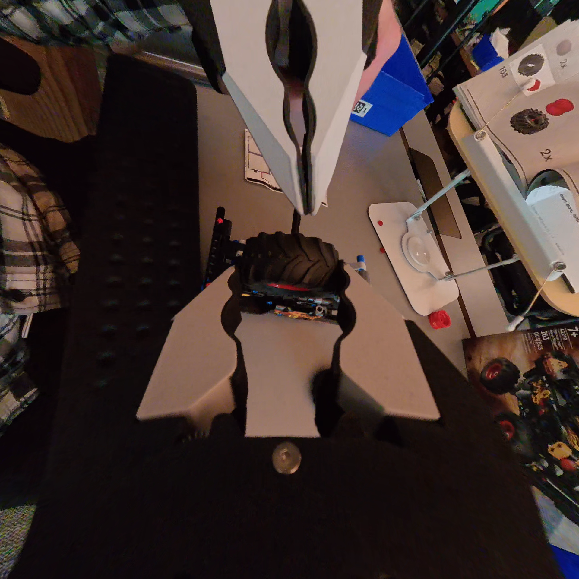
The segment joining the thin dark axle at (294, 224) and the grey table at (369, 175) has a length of 362 mm.
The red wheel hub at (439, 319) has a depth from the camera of 411 mm.
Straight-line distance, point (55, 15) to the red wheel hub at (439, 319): 571 mm.
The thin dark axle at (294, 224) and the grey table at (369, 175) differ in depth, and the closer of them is the thin dark axle.
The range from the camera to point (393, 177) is 538 mm.
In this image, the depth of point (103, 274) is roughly 211 mm.
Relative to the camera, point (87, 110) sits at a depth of 621 mm.
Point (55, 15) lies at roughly 206 mm from the camera.
